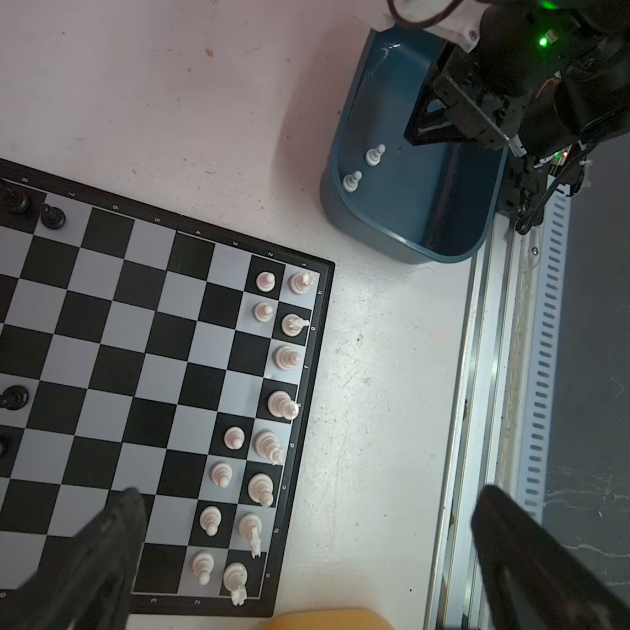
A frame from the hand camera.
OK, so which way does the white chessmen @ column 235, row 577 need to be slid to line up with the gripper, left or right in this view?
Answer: right
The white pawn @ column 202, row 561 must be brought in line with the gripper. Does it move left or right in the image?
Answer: right
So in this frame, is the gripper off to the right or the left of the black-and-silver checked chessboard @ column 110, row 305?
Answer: right
